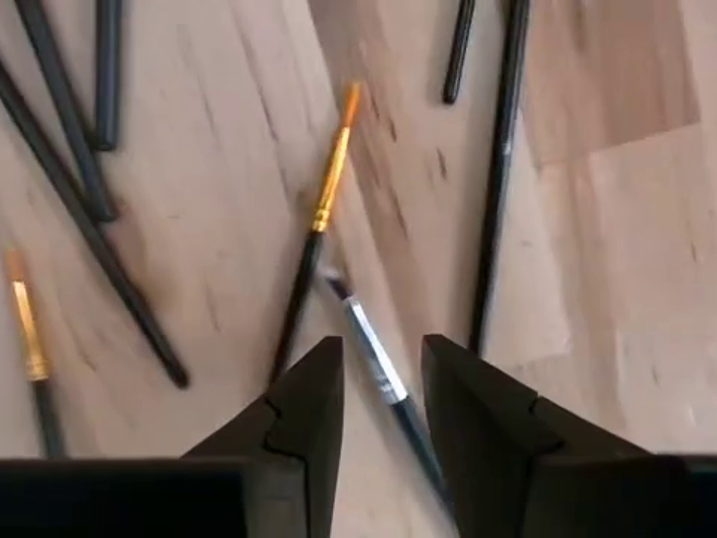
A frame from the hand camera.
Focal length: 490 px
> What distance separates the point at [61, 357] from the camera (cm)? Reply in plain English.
Its depth is about 12.7 centimetres.
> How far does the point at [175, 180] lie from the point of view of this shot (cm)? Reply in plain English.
About 12.1 centimetres from the camera.
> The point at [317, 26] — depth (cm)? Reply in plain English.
It's roughly 11.7 centimetres from the lens.
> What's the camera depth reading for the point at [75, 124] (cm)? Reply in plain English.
Close to 11.7 centimetres.
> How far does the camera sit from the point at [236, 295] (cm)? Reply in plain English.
12.6 centimetres.
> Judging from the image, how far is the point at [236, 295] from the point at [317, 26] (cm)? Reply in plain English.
I get 7.0 centimetres.
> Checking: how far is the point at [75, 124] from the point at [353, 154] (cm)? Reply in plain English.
About 6.9 centimetres, straight-line.
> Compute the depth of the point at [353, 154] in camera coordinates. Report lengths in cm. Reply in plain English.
Maybe 12.2 centimetres.
